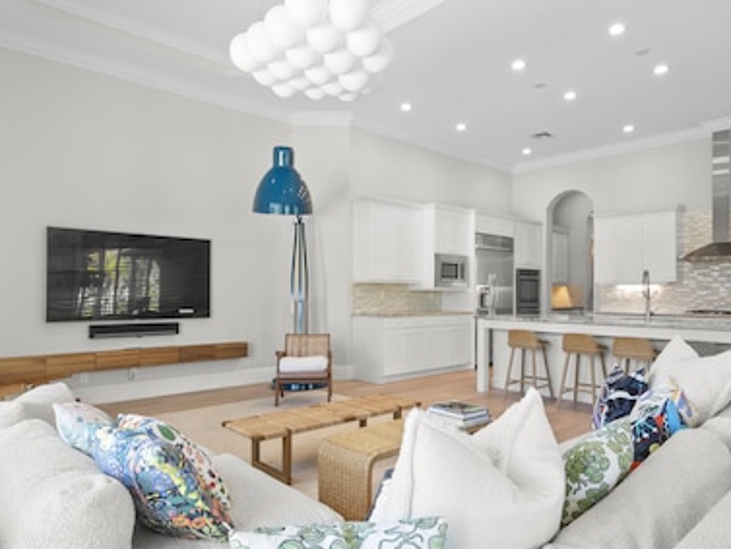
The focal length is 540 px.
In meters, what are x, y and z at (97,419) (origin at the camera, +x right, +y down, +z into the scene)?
(-0.83, 0.46, 1.72)

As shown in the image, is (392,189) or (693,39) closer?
(693,39)

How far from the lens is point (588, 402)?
17.2ft

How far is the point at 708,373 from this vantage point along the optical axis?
2144mm

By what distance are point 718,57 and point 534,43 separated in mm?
1796

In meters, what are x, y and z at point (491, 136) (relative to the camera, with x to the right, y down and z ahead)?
(1.83, -1.95, 7.69)

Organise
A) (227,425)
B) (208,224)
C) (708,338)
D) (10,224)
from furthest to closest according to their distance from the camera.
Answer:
(208,224), (10,224), (708,338), (227,425)

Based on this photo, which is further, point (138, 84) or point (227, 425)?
point (138, 84)

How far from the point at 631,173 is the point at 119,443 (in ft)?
26.2

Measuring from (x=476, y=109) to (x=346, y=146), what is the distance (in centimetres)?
167

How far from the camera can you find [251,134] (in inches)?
258

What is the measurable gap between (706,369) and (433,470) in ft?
5.75

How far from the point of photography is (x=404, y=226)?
7419 mm

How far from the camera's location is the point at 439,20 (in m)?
4.48

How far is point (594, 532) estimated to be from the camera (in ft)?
3.48

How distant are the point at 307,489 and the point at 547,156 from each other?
7.16 meters

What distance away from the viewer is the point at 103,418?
1820 mm

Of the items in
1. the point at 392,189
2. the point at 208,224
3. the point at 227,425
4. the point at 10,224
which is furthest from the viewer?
the point at 392,189

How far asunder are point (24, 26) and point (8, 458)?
15.5 ft

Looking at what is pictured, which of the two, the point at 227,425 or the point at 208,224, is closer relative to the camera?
the point at 227,425

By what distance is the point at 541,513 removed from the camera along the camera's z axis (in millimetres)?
1015

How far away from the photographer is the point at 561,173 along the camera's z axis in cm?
860

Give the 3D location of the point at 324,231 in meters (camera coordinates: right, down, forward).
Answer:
(-0.49, -0.53, 6.94)
